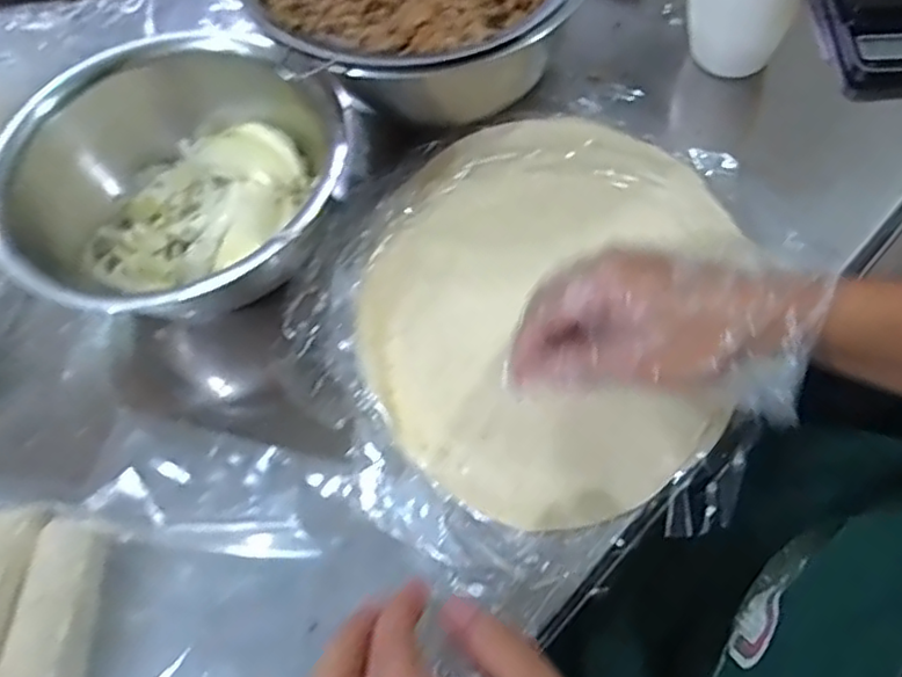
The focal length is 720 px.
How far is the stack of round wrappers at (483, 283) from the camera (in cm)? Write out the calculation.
Endpoints: (552, 117), (552, 530)
Physical span ≈ 24.3 cm
Span in pixels = 530 − 117 = 413 px
Distance from the camera = focal length × physical span ÷ span in pixels = 720 × 24.3 ÷ 413 = 42.4 cm
